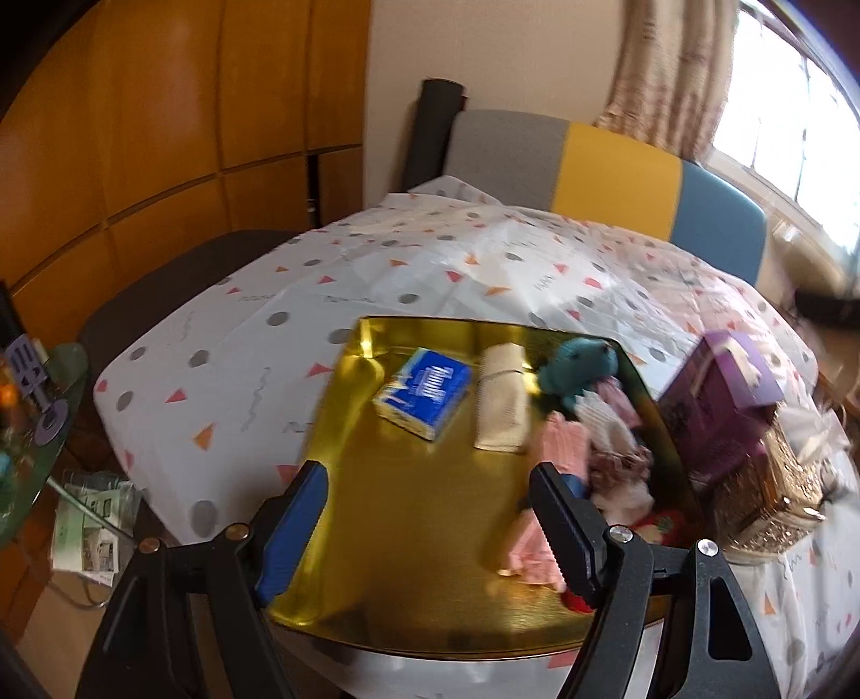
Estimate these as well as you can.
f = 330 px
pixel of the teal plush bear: <578, 366>
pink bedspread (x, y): Pink bedspread not visible.
